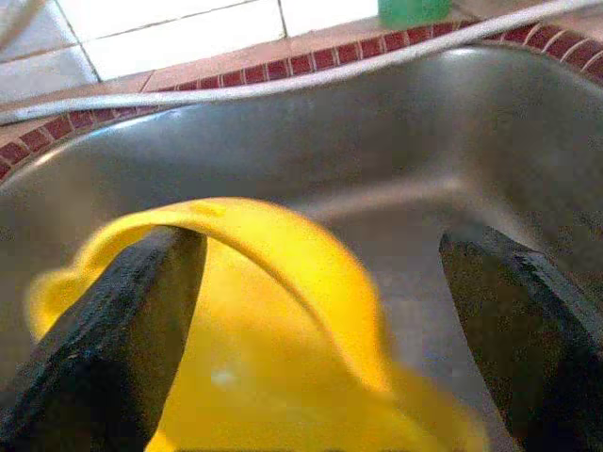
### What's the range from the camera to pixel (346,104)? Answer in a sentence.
Looking through the camera, pixel (346,104) is about 29.2 cm away.

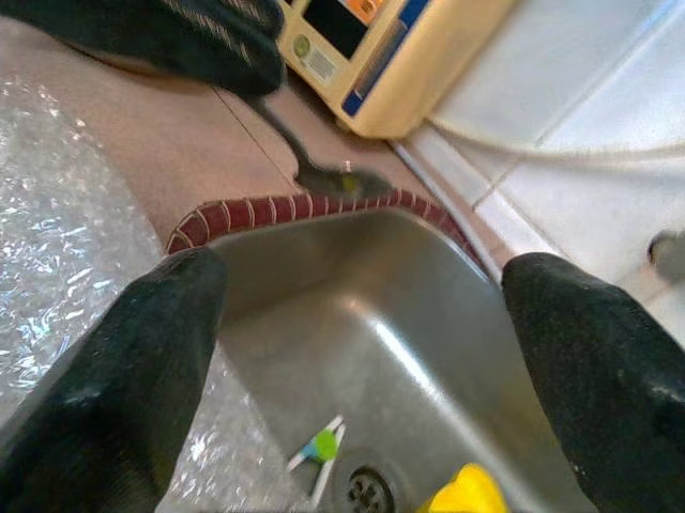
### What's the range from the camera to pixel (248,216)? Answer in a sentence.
Looking through the camera, pixel (248,216) is about 26.4 cm away.

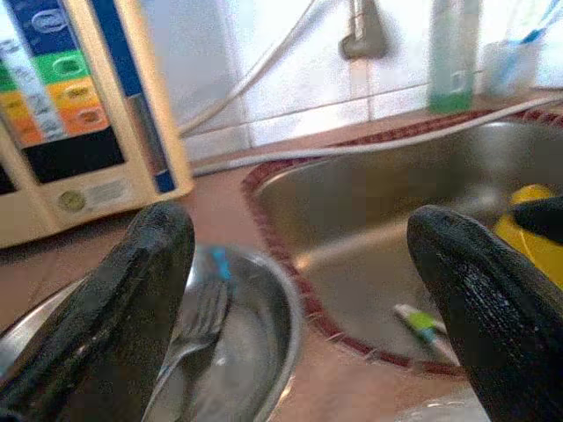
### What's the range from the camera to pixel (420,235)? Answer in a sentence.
Looking through the camera, pixel (420,235) is about 9.5 cm away.

